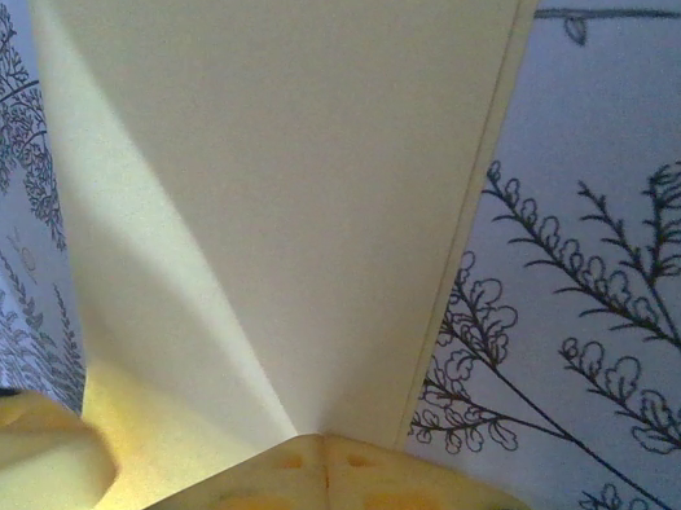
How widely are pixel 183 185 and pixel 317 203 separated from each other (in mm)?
32

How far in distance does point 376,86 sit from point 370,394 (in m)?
0.046

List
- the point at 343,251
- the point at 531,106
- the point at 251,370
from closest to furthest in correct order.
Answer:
the point at 531,106 < the point at 343,251 < the point at 251,370

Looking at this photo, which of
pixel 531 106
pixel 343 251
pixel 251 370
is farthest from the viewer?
pixel 251 370

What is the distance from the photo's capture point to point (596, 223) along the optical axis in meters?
0.053

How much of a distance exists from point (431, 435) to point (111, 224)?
8.3 centimetres

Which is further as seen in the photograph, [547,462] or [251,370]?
[251,370]

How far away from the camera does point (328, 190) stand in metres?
0.072

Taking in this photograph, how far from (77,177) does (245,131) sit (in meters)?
0.061

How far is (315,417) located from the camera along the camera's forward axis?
0.297 ft

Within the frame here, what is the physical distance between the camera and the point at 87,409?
0.162m

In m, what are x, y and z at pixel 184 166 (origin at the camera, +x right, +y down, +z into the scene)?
(-0.028, -0.016, 0.091)

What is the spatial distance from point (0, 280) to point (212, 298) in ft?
0.405

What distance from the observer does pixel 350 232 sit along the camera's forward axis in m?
0.072

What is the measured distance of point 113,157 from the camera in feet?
0.341

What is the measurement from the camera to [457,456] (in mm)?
73

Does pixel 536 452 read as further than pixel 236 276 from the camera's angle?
No

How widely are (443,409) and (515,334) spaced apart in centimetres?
1.8

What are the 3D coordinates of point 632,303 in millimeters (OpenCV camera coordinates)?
(30, 5, 53)

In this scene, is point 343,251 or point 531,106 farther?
point 343,251

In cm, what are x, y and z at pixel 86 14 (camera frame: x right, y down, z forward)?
(-4.8, -4.5, 9.4)

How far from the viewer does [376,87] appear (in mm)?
63

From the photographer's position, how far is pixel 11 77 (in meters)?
0.121
